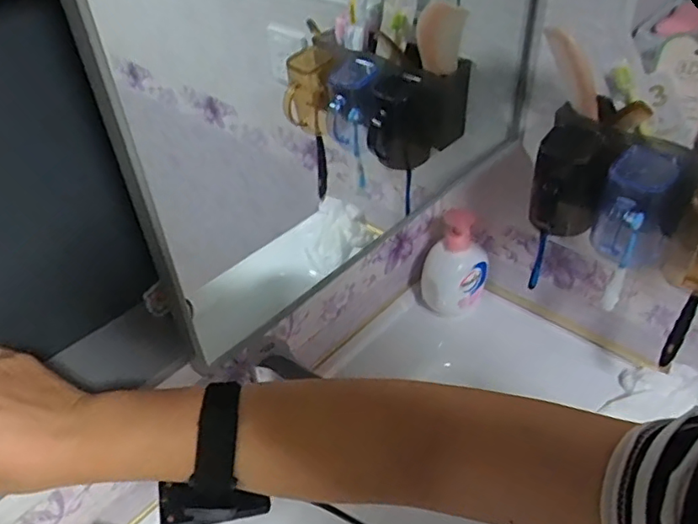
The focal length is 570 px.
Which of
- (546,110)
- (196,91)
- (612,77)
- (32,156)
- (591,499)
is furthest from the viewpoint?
(196,91)

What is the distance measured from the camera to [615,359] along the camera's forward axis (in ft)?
2.612

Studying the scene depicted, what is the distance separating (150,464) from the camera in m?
0.335

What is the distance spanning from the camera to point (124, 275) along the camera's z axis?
0.453 m

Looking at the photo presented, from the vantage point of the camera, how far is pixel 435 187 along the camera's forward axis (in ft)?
3.018

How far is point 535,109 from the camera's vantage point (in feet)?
2.346

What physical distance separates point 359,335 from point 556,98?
41.3 centimetres

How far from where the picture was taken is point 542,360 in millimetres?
782

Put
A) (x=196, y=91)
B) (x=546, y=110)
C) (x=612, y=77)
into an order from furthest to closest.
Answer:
(x=196, y=91) → (x=546, y=110) → (x=612, y=77)

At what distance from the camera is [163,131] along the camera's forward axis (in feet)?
4.656

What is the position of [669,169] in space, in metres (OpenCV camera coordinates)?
(0.306, -0.088, 0.533)

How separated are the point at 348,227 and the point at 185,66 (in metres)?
0.573

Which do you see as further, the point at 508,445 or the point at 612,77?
the point at 612,77

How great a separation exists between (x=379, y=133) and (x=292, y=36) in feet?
1.103

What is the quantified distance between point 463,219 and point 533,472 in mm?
530

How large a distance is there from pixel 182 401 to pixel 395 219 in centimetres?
73.1

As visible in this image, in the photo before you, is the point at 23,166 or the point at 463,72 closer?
the point at 23,166

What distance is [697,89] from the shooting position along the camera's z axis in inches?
21.45

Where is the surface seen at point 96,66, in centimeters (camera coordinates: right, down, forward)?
(-13.1, -10.2, 30.5)

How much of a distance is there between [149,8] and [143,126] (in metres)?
0.289

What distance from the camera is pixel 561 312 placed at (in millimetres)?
839

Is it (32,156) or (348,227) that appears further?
(348,227)

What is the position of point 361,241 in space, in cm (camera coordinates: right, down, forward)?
(2.3, -3.7, 102.6)
